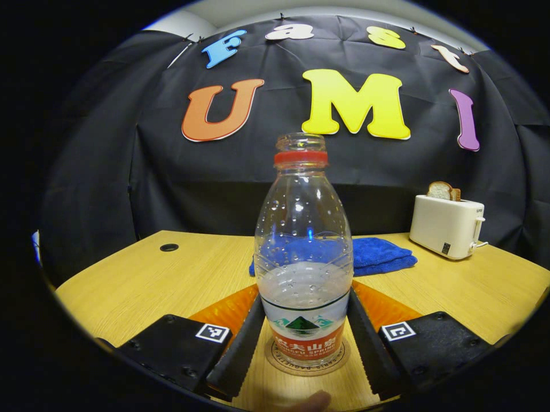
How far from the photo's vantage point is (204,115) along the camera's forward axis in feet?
1.679

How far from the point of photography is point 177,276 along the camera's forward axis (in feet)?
0.971

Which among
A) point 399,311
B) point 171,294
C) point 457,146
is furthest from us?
point 457,146

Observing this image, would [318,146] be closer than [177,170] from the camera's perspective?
Yes

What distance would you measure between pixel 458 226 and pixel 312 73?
0.641m

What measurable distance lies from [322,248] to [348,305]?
0.200ft

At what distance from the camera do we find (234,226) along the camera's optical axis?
559mm

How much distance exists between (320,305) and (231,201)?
19.13 inches

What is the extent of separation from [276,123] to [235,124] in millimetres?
127

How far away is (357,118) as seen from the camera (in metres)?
0.437

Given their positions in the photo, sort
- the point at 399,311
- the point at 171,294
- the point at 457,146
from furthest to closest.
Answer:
1. the point at 457,146
2. the point at 171,294
3. the point at 399,311

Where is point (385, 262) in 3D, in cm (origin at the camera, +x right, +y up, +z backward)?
(20.7, -12.4, -28.6)

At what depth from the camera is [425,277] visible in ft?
0.758

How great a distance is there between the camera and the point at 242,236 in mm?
560

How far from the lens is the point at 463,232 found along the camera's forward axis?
23.6cm

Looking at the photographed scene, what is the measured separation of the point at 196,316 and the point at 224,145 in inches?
20.37

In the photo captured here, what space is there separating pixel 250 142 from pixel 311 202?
46.4cm

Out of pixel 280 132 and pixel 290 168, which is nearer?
pixel 290 168

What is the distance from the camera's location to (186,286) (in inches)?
10.51

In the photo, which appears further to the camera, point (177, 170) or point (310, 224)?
point (177, 170)

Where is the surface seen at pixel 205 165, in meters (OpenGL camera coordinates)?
(-0.216, 0.139, -0.525)

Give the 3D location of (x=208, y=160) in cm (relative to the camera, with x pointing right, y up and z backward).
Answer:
(-20.9, 15.6, -52.1)

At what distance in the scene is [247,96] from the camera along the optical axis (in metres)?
0.487
